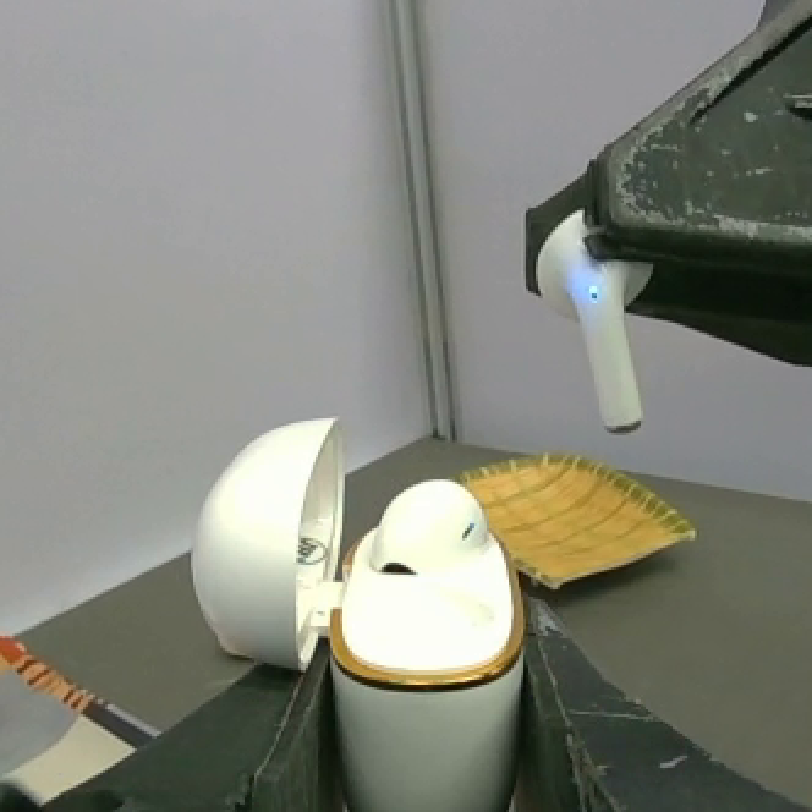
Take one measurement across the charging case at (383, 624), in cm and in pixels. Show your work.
True size ≈ 5.2 cm
Edge pixels: (250, 447), (510, 793)
Apparent size = √((510 − 250)² + (793 − 447)²) = 433 px
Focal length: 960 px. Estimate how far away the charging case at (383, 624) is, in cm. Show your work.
Distance = focal length × true size / apparent size = 960 × 5.2 / 433 = 11.5 cm
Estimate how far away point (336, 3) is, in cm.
89.4
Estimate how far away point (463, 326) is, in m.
1.045
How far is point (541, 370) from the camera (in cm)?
99.2
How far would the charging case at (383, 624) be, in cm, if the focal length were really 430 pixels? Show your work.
Distance = focal length × true size / apparent size = 430 × 5.2 / 433 = 5.2 cm
